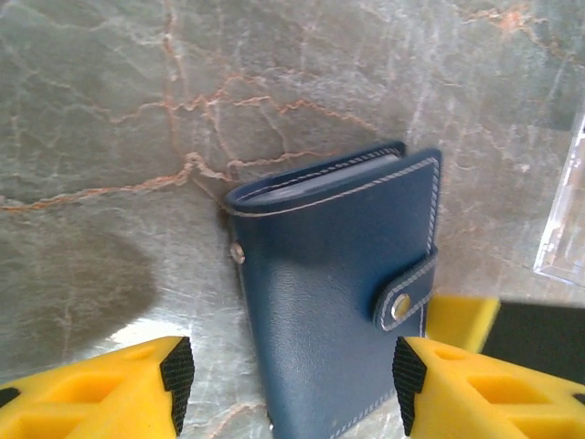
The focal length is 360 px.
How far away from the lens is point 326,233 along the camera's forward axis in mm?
106

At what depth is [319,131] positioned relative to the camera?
0.115 m

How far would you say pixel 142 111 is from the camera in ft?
0.277

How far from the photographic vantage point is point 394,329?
0.459ft

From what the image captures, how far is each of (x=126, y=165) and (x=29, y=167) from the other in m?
0.019

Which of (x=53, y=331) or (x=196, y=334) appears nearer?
(x=53, y=331)

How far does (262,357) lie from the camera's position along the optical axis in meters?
0.116

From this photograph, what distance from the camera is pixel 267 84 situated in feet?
0.328

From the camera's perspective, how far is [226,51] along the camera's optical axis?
0.091 meters

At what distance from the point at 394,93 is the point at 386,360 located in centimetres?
10.4

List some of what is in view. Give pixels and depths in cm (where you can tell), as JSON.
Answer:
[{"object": "see-through plastic card", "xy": [564, 206]}, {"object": "grey marble-look table", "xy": [120, 101], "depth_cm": 8.1}]

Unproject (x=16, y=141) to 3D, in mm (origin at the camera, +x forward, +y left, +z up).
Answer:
(73, 56, 16)

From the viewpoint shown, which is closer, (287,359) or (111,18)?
(111,18)

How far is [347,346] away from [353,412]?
0.039 m

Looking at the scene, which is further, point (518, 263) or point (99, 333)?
point (518, 263)

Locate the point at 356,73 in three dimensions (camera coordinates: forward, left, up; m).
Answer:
(0.116, -0.022, 0.047)

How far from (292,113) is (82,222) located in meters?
0.064

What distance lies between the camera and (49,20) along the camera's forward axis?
70mm
